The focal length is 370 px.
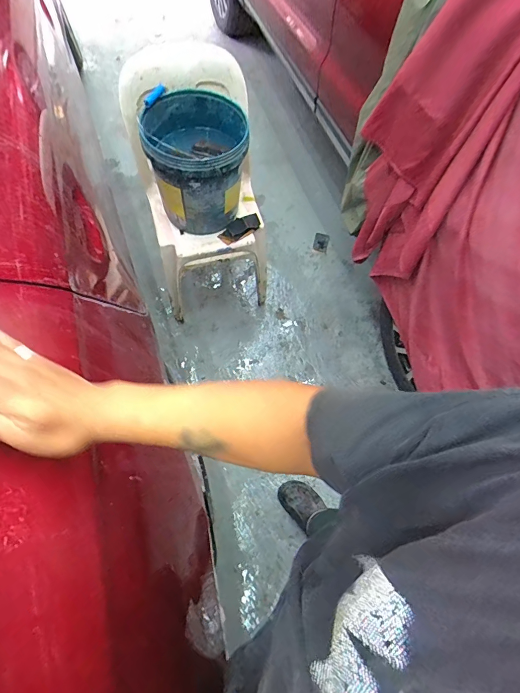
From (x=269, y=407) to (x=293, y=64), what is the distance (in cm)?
202.4

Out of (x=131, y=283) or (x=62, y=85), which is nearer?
(x=131, y=283)

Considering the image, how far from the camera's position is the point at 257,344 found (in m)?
1.588

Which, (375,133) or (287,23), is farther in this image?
(287,23)

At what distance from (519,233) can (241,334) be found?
3.464 feet

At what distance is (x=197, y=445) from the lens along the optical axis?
365 mm

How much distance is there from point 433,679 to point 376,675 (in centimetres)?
3.7

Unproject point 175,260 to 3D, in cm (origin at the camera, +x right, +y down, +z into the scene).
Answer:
(-29.8, -30.5, 129.8)

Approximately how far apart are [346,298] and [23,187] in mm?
1390

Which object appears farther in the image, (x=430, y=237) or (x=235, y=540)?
(x=235, y=540)

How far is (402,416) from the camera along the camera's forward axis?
273 millimetres

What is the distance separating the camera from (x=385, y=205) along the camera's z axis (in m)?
1.164

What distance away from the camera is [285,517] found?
1311mm

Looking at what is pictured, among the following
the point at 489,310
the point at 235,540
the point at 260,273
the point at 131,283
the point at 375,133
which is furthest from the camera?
the point at 260,273

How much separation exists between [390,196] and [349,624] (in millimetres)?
1167

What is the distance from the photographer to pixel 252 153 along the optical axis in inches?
77.93

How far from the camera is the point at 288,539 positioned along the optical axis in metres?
1.287

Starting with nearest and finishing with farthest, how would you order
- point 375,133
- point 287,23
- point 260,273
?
point 375,133
point 260,273
point 287,23

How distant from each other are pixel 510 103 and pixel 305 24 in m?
1.166

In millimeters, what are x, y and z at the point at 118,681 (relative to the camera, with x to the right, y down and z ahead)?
(-189, 448, 491)

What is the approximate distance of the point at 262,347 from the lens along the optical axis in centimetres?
157.9

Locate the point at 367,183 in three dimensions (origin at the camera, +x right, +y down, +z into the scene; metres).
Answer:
(0.345, -0.522, 1.174)

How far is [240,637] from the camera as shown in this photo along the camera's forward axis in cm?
118.5
